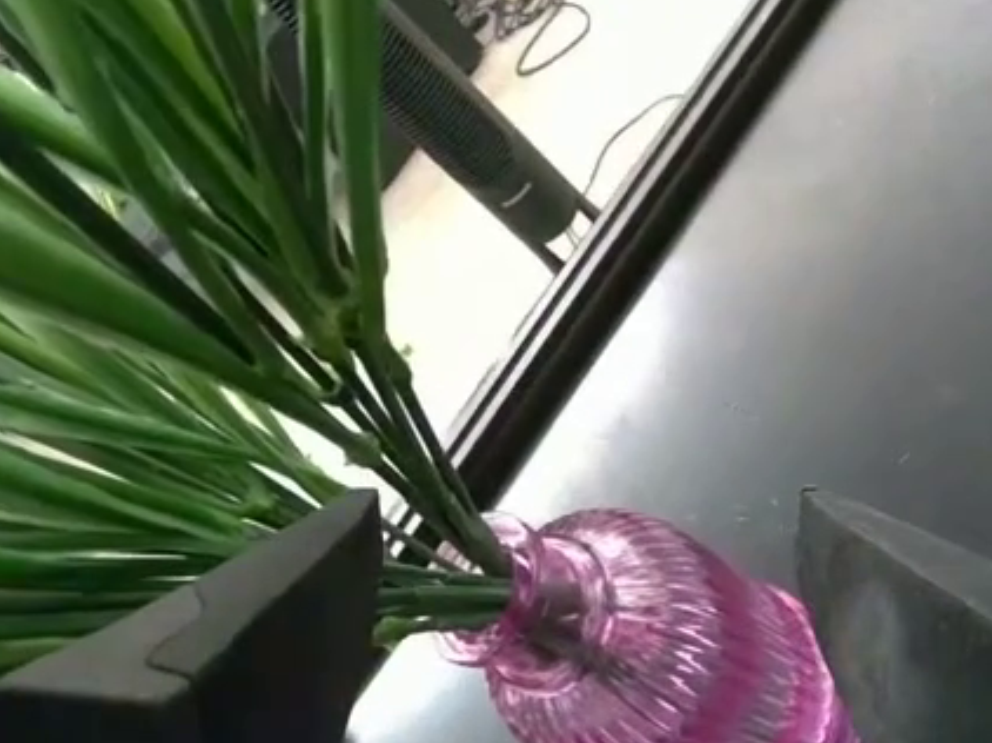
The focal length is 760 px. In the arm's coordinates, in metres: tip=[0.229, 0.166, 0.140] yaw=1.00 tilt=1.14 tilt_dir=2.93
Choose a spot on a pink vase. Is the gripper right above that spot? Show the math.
Pink vase: pixel (647, 654)
Going straight down, the gripper lands at: (901, 732)
Gap right in the picture ≈ -0.016 m
Gap up in the picture ≈ -0.004 m
Picture right, in the arm's axes = (cos(yaw), sin(yaw)) = (cos(1.00), sin(1.00)) = (0.540, 0.841)
Picture up, in the arm's axes = (-sin(yaw), cos(yaw)) = (-0.841, 0.540)
Move = gap right × picture right + gap up × picture up = -0.016 × (0.540, 0.841) + (-0.004) × (-0.841, 0.540) = (-0.005, -0.016) m
Goal = tip + move = (0.229, 0.166) + (-0.005, -0.016) = (0.224, 0.150) m
Distance to move = √((-0.005)² + (-0.016)²) = 0.017 m
Lined up (within 0.02 m)? 0.017 < 0.02, so yes
